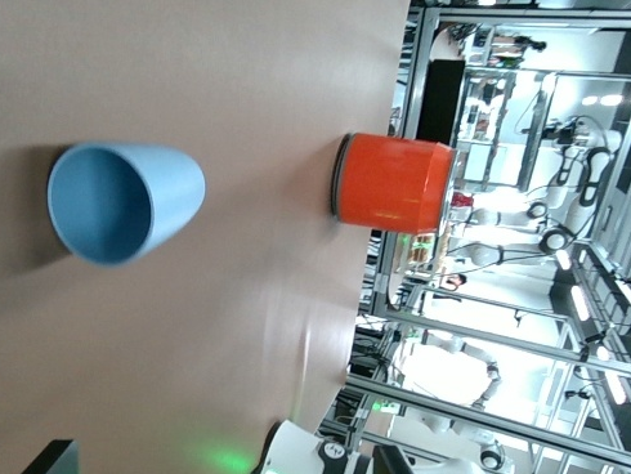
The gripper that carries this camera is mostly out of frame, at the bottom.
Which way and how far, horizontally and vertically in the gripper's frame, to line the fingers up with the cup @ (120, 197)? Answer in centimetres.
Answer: Go 8.9 cm left and 10.7 cm up.
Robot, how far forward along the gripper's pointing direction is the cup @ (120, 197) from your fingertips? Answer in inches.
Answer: 8.1 in.
